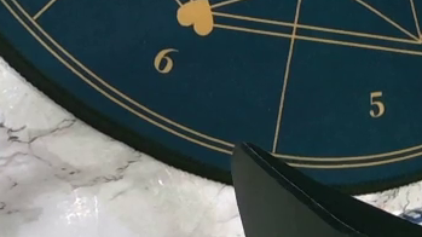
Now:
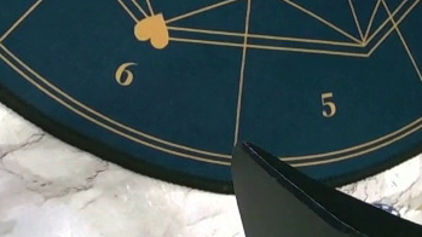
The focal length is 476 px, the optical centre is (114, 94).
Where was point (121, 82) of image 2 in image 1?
[160, 70]
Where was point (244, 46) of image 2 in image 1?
[293, 37]
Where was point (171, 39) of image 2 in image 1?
[215, 25]
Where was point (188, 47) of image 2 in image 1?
[232, 35]
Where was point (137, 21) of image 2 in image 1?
[180, 4]
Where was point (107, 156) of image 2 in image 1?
[140, 147]
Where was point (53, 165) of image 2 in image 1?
[83, 152]
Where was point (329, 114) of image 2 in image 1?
[377, 114]
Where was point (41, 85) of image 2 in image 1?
[75, 68]
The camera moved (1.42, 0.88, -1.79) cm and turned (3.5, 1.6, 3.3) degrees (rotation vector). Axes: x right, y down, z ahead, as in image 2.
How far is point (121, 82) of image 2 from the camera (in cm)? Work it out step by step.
Match in image 1: (160, 70)
Lens distortion: small
Without the rotation = (160, 70) rotated by (-3.5, -1.6, -3.3) degrees = (146, 97)
Parallax in x = 146 - 121 = 25 px
Pixels from centre = 146 - 114 = 32 px
Depth = (focal length × move right - pixels from centre × move ahead) / parallax = (476 × 1.42 - 32 × (-1.79)) / 25 = (675.92 - (-57.28)) / 25 = 733.2 / 25 = 29.3 cm
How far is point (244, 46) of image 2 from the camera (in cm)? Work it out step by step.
Match in image 1: (293, 37)
Lens distortion: small
Without the rotation = (293, 37) rotated by (-3.5, -1.6, -3.3) degrees = (274, 57)
Parallax in x = 274 - 244 = 30 px
Pixels from centre = 274 - 114 = 160 px
Depth = (focal length × move right - pixels from centre × move ahead) / parallax = (476 × 1.42 - 160 × (-1.79)) / 30 = (675.92 - (-286.4)) / 30 = 962.32 / 30 = 32.1 cm
